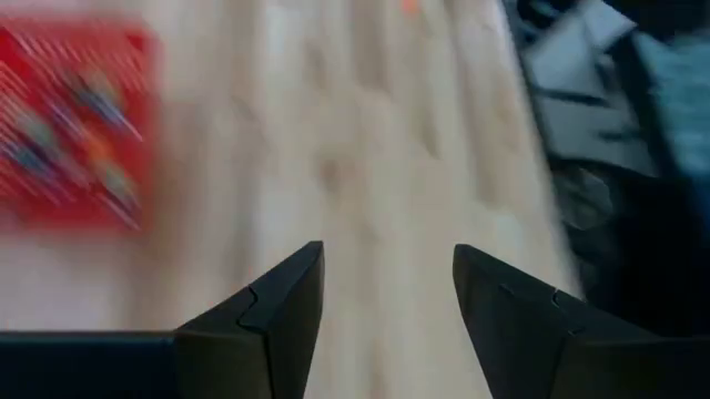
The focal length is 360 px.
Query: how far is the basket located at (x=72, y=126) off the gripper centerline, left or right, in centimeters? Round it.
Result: left: 23 cm
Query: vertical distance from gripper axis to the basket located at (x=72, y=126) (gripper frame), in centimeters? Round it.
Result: up: 2 cm
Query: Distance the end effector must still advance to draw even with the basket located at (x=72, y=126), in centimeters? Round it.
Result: 17 cm
